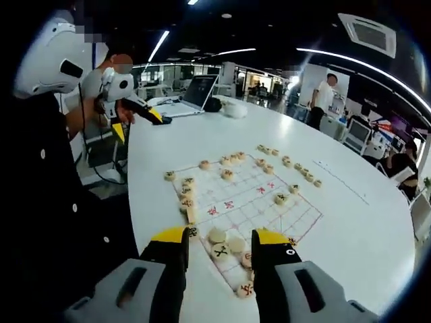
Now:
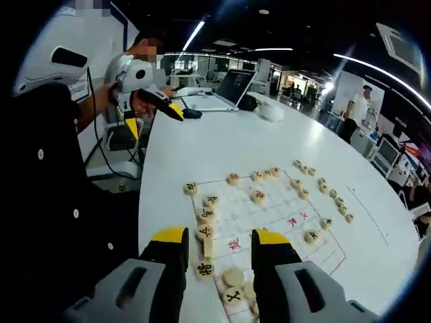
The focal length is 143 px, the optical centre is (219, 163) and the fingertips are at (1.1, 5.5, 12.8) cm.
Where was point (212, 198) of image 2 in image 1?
[189, 179]
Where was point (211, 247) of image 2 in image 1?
[194, 215]
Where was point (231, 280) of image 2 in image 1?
[215, 237]
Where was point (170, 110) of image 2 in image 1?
[151, 116]
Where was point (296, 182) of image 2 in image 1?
[260, 161]
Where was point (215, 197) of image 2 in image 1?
[191, 178]
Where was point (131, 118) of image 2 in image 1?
[118, 123]
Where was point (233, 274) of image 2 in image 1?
[216, 233]
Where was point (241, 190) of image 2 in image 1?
[212, 172]
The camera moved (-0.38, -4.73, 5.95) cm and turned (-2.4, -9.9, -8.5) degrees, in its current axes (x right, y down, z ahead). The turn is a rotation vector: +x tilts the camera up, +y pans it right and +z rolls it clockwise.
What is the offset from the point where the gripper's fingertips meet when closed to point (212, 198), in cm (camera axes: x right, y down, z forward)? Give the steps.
Match in image 1: (189, 179)
Lens distortion: small
Corrected for the turn = (189, 179) rotated by (2.4, 9.9, 8.5) degrees = (213, 170)
Shift in y = 170 − 198 = -28 px
Pixels from centre = 170 − 163 = 7 px
Depth = (focal length × move down − pixels from centre × move ahead) / shift = (143 × (-4.73) − 7 × 5.95) / (-28) = (-676.39 − 41.65) / (-28) = -718.04 / (-28) = 25.6 cm
Right of the camera = (x − centre x) × depth / focal length = (212 − 219) × 25.6 / 143 = -1.3 cm
Down from the camera = (y − centre y) × depth / focal length = (198 − 163) × 25.6 / 143 = 6.3 cm
Offset = (right, down, depth) − fingertips = (-1.3, 6.3, 25.6) − (1.1, 5.5, 12.8) = (-2.4, 0.8, 12.8) cm
Between the fingers? no
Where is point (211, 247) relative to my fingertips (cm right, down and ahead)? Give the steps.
Match in image 1: (194, 215)
Lens distortion: too large to triangulate
Estimated depth ≈ 17.6 cm
Right of the camera ≈ -1.2 cm
Down from the camera ≈ 11.9 cm
Offset = (right, down, depth) − fingertips = (-1.2, 11.9, 17.6) − (1.1, 5.5, 12.8) = (-2.3, 6.4, 4.8) cm
Between the fingers? no
